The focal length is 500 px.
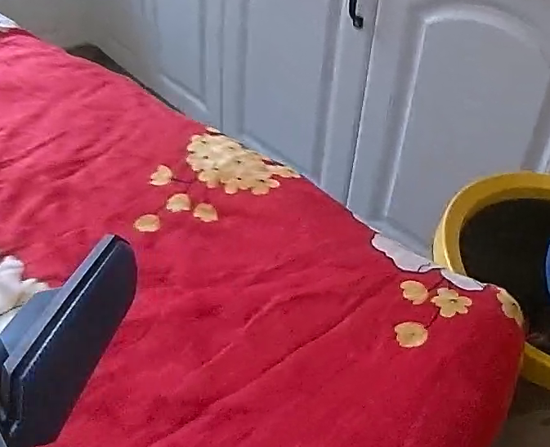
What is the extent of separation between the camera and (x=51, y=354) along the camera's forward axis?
0.083m

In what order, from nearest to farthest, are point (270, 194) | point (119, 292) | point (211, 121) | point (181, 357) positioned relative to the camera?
point (119, 292)
point (181, 357)
point (270, 194)
point (211, 121)

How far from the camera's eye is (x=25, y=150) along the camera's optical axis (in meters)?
0.381

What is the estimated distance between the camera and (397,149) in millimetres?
822

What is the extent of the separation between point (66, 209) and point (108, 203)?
31mm

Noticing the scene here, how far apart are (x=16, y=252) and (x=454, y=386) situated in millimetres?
275

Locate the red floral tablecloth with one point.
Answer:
(91, 238)

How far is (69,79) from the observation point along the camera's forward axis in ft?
1.533

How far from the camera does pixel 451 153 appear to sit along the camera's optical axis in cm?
74.3

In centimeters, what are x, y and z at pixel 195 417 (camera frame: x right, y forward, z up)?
(-4.1, 23.7, -9.8)

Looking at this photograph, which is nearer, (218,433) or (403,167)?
(218,433)

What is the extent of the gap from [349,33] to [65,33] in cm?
124.2

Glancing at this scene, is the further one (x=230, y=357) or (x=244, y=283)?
(x=244, y=283)

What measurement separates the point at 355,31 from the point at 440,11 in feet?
0.562

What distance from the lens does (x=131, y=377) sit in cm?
24.9

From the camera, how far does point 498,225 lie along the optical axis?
1.607 ft

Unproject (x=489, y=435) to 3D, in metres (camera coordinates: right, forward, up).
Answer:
(0.111, 0.244, -0.123)

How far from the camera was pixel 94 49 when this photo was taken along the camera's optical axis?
165.6 cm
